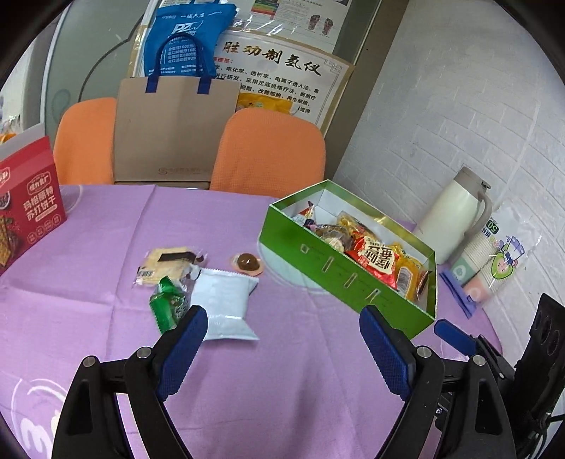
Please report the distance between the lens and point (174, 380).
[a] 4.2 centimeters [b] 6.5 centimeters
[b] 6.5 centimeters
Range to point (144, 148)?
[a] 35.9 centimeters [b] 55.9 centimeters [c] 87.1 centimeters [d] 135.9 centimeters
[b] 55.9 centimeters
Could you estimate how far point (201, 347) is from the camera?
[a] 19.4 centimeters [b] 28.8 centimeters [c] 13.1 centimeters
[a] 19.4 centimeters
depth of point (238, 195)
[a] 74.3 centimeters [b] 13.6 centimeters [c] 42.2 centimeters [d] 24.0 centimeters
[c] 42.2 centimeters
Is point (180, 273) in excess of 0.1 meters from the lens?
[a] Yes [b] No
[a] Yes
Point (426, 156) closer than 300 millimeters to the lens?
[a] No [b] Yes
[a] No
